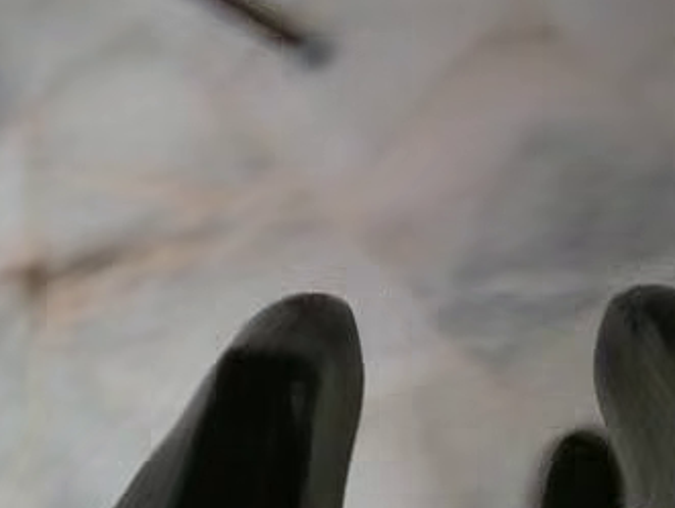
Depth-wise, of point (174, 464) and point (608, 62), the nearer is point (174, 464).
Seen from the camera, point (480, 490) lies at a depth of 635 millimeters.
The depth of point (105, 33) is 823 millimeters.
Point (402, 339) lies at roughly 684 millimeters from the camera.
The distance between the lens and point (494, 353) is 668 millimeters.
